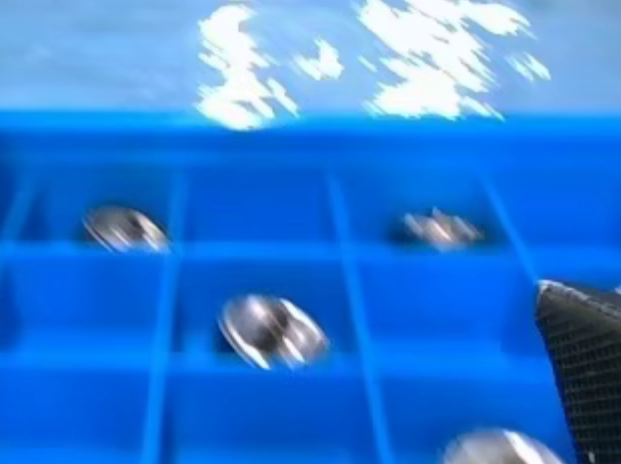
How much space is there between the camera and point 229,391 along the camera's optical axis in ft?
0.677

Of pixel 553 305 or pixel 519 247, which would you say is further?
pixel 519 247

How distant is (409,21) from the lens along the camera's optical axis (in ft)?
1.741

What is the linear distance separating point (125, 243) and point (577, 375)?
183mm

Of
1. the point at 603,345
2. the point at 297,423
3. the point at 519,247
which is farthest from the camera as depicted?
the point at 519,247

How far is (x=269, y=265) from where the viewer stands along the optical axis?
0.244 metres

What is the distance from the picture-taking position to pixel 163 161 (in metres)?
0.272

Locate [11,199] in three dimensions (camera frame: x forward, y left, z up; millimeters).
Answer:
(271, 108, 12)

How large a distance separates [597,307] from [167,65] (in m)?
0.395

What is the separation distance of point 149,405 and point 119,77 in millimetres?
276

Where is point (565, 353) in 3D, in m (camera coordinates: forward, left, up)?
(0.102, -0.030, -0.015)

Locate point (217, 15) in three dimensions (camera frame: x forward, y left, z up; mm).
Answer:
(529, 64, 147)

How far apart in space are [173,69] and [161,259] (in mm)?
238

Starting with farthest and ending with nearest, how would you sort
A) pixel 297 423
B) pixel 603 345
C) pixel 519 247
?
pixel 519 247
pixel 297 423
pixel 603 345

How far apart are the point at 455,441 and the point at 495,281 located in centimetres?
5.7

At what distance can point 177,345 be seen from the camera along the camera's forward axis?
0.784 feet

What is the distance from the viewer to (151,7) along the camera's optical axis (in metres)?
0.542

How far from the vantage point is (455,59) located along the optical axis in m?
0.482

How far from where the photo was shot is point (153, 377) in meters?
0.201

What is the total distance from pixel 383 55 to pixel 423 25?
2.41 inches

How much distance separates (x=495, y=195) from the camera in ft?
0.927
